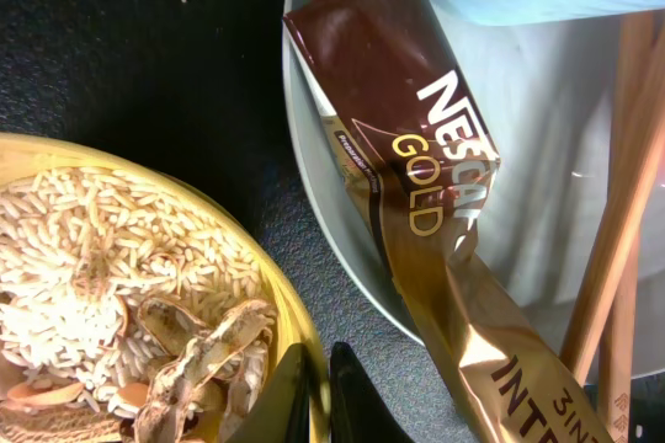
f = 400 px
1. If you trim the photo inward from its right edge, which gets cut off first, the chopsticks located at column 618, row 247 or the brown-and-gold foil wrapper located at column 421, row 185?
The chopsticks.
2. If the chopsticks located at column 618, row 247 stays put and the brown-and-gold foil wrapper located at column 421, row 185 is nudged so they touch, which way is the brown-and-gold foil wrapper located at column 421, row 185 nudged, left or right, as the camera sees it?
Right.
